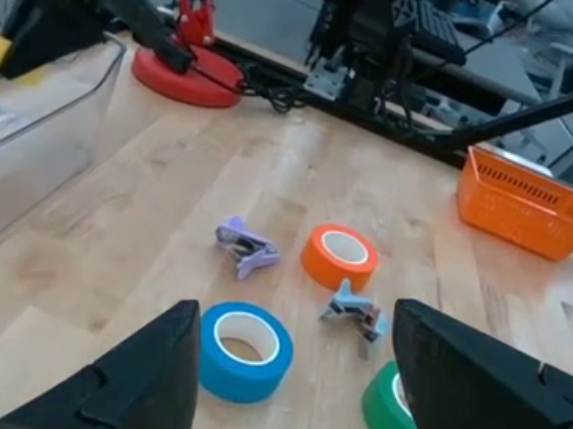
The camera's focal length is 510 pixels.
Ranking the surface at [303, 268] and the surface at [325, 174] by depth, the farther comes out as the surface at [325, 174].
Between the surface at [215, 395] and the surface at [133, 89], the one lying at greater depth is the surface at [133, 89].
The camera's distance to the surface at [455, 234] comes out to 23.3 in.
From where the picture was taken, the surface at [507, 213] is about 24.1 in away.
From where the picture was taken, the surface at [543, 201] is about 27.1 in away.
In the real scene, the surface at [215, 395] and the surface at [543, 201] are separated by 21.7 in, point to point.
